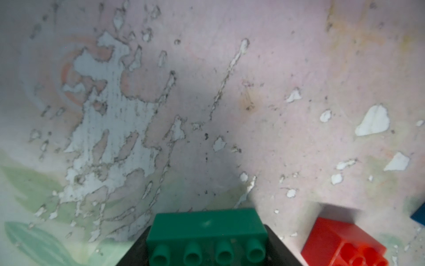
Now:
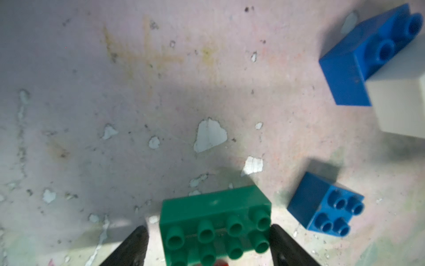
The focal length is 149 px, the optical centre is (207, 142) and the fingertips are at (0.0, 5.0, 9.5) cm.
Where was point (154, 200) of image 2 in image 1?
[301, 173]
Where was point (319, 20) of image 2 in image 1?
out of view
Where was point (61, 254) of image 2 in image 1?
[201, 205]
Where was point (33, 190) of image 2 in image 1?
[209, 135]
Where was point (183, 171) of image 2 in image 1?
[337, 150]
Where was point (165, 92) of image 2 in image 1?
[355, 69]
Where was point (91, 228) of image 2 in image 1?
[236, 187]
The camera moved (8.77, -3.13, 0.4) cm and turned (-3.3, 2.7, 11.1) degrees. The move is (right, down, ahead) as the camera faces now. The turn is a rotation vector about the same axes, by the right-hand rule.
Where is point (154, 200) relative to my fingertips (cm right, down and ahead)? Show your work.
Match in image 1: (301, 173)
Lens distortion: small
Corrected for the turn = (301, 173) rotated by (3.3, -2.7, -11.1) degrees = (294, 146)
Disparity in x = 294 − 154 = 140 px
Pixels from centre = 294 − 207 = 87 px
Depth = (focal length × move right − pixels from centre × move ahead) / disparity = (149 × 8.77 − 87 × 0.4) / 140 = (1306.73 − 34.8) / 140 = 1271.93 / 140 = 9.1 cm
Right of the camera ≈ -3.2 cm
Down from the camera ≈ 3.3 cm
From the fingertips = (right, down, depth) − fingertips = (-3.2, 3.3, 9.1) − (0.0, 5.0, 9.5) = (-3.2, -1.7, -0.4) cm
Between the fingers? maybe
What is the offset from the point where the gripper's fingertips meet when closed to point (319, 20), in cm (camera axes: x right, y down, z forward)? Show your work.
Match in image 1: out of view, so can't triangulate
Estimated depth ≈ 8.0 cm
Right of the camera ≈ 6.0 cm
Down from the camera ≈ -6.1 cm
From the fingertips = (right, down, depth) − fingertips = (6.0, -6.1, 8.0) − (0.0, 5.0, 9.5) = (6.0, -11.1, -1.5) cm
Between the fingers? no
